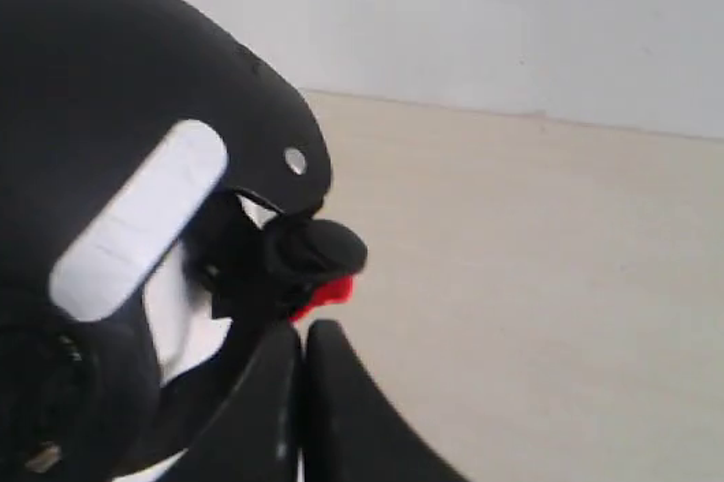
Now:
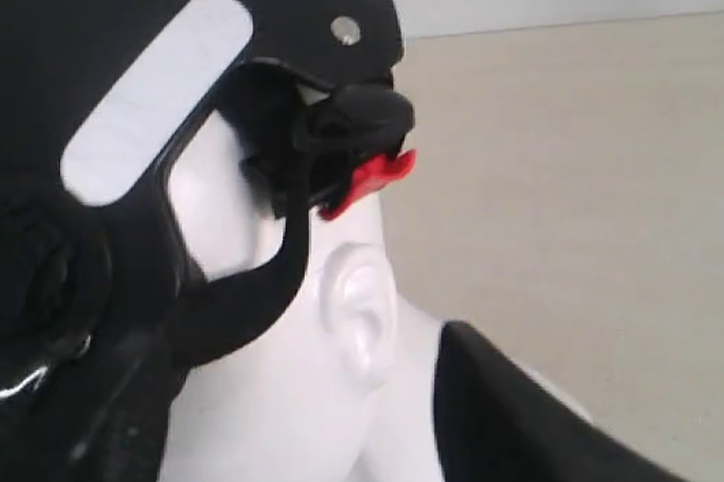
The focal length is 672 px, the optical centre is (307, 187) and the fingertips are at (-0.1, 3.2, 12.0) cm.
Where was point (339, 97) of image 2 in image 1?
[311, 235]
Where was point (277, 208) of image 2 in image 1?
[217, 309]
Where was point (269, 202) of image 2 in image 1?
[207, 302]
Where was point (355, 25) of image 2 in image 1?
[302, 156]
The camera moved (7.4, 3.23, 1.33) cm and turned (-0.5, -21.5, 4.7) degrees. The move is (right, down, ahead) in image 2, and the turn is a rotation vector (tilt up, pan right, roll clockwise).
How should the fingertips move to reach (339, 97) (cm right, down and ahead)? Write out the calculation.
In image 1: (311, 235)
Lens distortion: small
Without the rotation = (311, 235) rotated by (0.5, 21.5, -4.7) degrees = (580, 221)
Disparity in x = 580 - 339 = 241 px
Pixels from centre = 580 - 307 = 273 px
Depth = (focal length · move right - pixels from centre · move ahead) / disparity = (672 · 7.4 - 273 · 1.33) / 241 = (4972.8 - 363.09) / 241 = 4609.71 / 241 = 19.1 cm
Right of the camera = (x - centre x) · depth / focal length = (339 - 307) · 19.1 / 672 = 0.9 cm
Down from the camera = (y - centre y) · depth / focal length = (97 - 187) · 19.1 / 672 = -2.6 cm
Offset = (right, down, depth) - fingertips = (0.9, -2.6, 19.1) - (-0.1, 3.2, 12.0) = (1.0, -5.8, 7.1) cm
Would closing now pinch that exact spot? no
